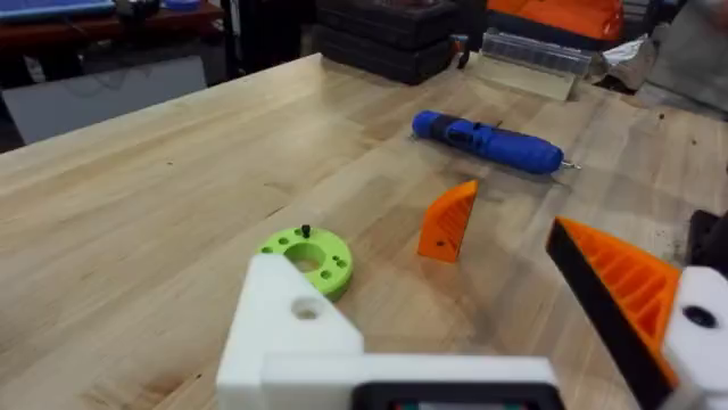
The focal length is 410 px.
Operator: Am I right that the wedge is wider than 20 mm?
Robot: Yes
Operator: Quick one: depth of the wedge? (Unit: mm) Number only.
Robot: 386
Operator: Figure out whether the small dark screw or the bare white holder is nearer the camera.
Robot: bare white holder
